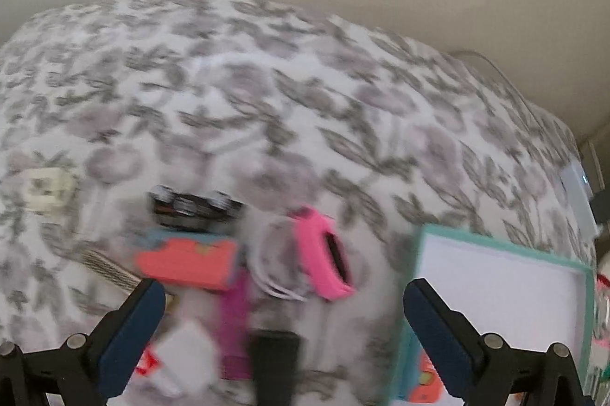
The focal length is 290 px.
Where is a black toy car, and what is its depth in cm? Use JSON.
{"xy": [218, 212], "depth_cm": 19.7}
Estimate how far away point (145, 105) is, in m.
0.265
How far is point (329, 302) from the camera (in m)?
0.202
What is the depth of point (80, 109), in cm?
26.8
